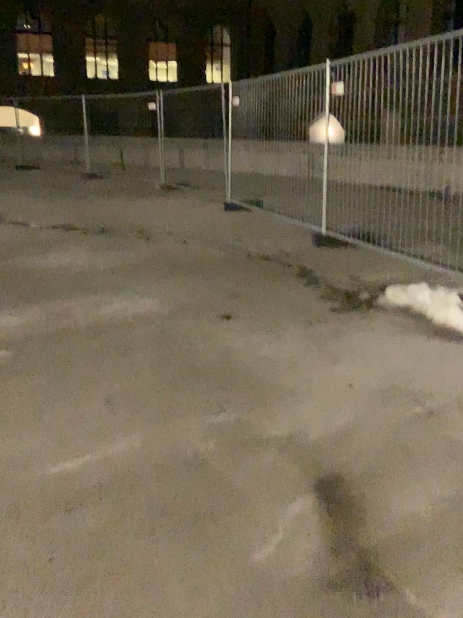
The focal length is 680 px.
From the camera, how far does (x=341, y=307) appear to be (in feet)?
16.2

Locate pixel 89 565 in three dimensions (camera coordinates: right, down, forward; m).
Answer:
(-0.42, 0.77, 2.09)

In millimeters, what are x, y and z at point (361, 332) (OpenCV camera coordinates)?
(822, 150, 4313)

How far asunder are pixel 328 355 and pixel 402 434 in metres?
1.04

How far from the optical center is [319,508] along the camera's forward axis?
2387 millimetres

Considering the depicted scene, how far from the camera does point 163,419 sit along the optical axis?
3072mm

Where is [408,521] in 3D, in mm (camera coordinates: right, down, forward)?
(595, 709, 2320)

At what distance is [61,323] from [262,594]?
2.94 m

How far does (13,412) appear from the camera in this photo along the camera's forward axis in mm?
3163

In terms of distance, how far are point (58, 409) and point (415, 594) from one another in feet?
5.96

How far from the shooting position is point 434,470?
263 cm

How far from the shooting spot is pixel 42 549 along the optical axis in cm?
216

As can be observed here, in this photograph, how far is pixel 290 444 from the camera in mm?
2822

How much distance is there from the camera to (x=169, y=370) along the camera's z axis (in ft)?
12.0

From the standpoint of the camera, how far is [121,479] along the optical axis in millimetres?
2565
